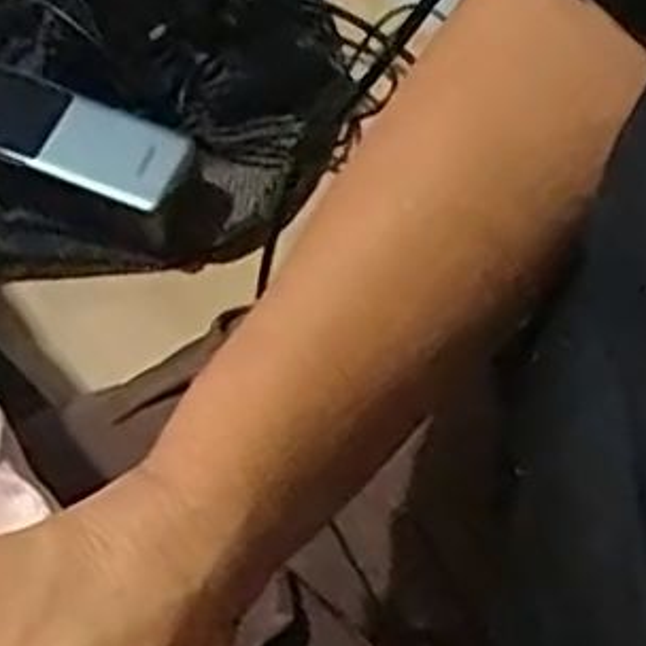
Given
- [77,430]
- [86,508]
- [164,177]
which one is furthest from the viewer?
[164,177]

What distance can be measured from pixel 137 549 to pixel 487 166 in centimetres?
15.1

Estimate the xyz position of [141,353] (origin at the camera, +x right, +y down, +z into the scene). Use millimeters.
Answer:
(-96, 16, 635)

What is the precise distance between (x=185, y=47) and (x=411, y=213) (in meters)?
0.362

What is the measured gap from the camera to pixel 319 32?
0.687m

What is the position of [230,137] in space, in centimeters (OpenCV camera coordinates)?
(-5.2, -10.5, 66.3)

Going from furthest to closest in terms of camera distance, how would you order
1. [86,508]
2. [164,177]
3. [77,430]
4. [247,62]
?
[247,62], [164,177], [77,430], [86,508]

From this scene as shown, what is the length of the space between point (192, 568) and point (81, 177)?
358mm

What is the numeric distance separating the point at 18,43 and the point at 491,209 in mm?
397

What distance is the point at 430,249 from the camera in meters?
0.342

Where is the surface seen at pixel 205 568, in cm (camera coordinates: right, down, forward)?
(-2.8, 5.9, 29.2)

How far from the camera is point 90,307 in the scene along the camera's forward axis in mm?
642

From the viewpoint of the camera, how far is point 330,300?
32.8cm

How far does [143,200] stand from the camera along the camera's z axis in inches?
24.08

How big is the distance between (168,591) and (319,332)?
78 mm

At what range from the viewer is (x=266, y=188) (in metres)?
0.661

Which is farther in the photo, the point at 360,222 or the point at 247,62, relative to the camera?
the point at 247,62

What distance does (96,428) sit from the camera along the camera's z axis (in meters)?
0.505

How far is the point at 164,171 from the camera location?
615 mm

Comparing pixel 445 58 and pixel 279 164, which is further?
pixel 279 164

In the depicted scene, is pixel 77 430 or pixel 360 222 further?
pixel 77 430

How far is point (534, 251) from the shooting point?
1.126ft

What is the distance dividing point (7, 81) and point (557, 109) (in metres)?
0.388
